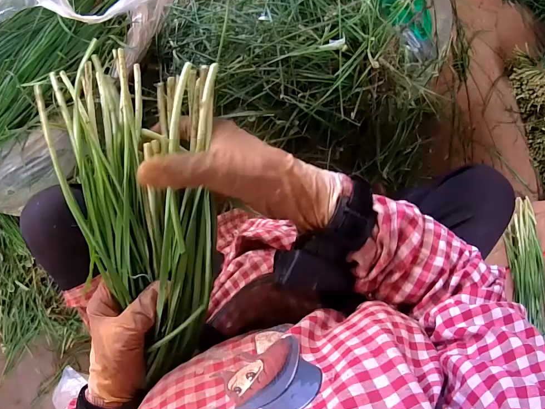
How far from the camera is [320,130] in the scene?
2.114 feet

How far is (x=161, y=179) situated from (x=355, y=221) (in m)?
0.14

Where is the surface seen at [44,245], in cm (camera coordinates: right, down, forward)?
(-23.8, 3.9, 30.4)

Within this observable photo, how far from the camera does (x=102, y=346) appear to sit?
24.3cm

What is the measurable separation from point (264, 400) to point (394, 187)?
26.85 inches

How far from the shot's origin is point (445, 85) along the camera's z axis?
827 millimetres

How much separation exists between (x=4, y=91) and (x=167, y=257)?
18.39 inches

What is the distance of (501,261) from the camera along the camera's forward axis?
1.718 ft

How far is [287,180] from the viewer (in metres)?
0.25

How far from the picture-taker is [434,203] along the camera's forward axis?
1.429 ft

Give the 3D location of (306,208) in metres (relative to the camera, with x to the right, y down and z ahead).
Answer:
(0.026, 0.003, 0.259)

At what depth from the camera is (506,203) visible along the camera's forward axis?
399mm

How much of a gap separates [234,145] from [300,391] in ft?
0.57

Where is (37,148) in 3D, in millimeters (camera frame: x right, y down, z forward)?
(-396, -107, 485)

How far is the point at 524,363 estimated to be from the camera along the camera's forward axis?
161 mm

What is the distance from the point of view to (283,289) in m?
0.33
